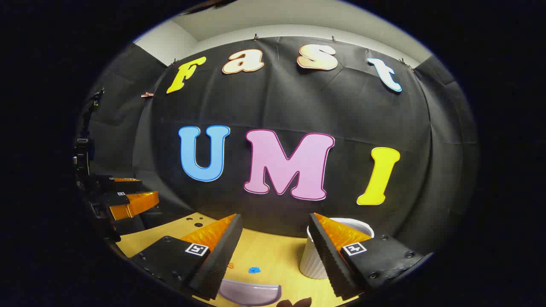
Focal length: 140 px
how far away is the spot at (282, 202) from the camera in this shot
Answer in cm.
56.8 centimetres.

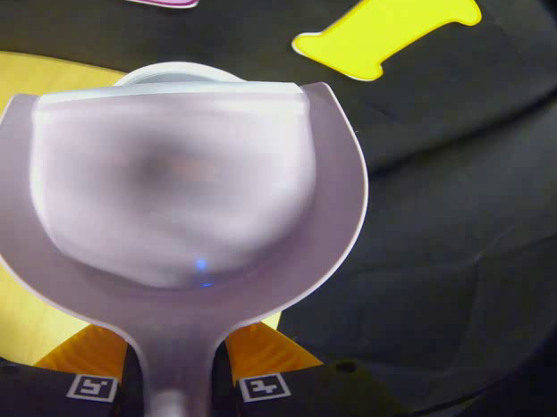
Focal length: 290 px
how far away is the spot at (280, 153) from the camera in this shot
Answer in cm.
17.5 centimetres.

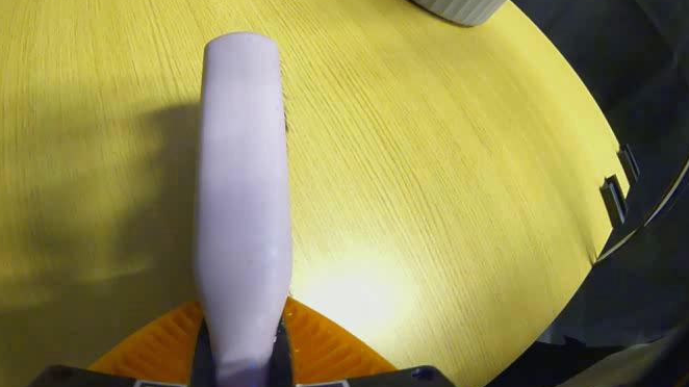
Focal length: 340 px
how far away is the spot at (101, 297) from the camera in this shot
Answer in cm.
14.3 centimetres.

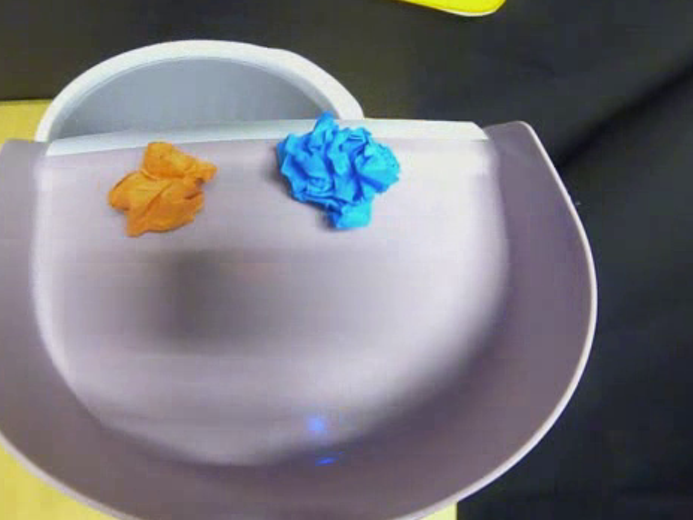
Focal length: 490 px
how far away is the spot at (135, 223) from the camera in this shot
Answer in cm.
16.6 centimetres.

